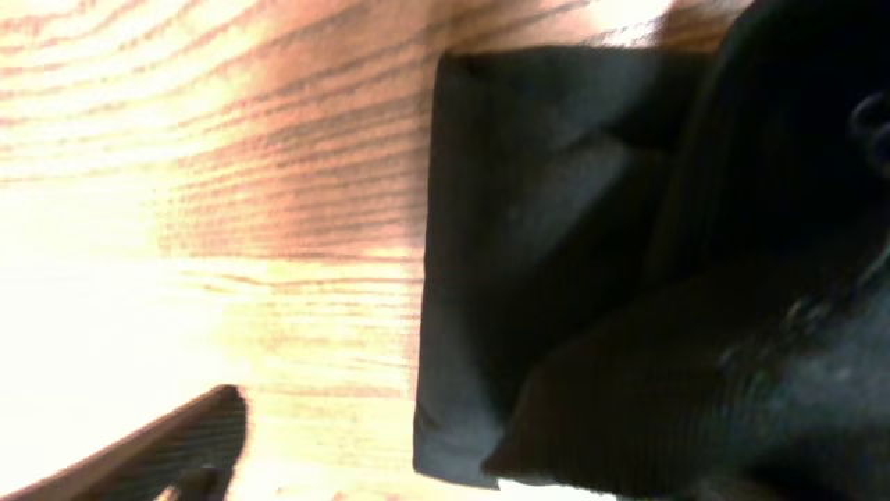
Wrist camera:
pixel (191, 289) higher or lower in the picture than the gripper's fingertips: higher
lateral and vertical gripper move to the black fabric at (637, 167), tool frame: 5.3 centimeters to the right, 3.9 centimeters up
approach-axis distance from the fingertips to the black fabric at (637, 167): 5.0 centimeters
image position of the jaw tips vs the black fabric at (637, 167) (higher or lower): lower
